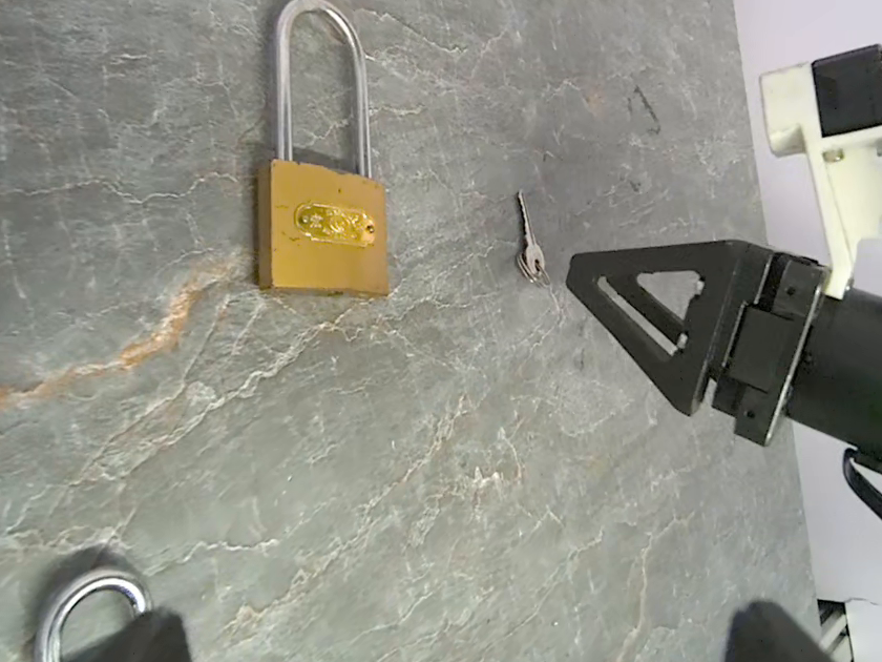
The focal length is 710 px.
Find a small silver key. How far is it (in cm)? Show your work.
Pixel: (533, 250)
Opposite edges: (525, 206), (532, 282)
Apparent size = √((532 - 525)² + (282 - 206)²) = 76 px
Actual size ≈ 4.0 cm
Distance = focal length · actual size / apparent size = 710 · 4.0 / 76 = 37.4 cm
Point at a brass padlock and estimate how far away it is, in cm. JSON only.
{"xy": [323, 250], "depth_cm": 26.8}
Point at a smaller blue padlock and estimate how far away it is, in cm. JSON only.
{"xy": [107, 579], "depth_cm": 20.4}
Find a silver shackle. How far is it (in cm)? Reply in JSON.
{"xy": [302, 5], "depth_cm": 29.4}
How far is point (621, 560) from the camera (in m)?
0.410
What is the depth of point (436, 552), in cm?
30.6
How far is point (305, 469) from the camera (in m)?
0.264
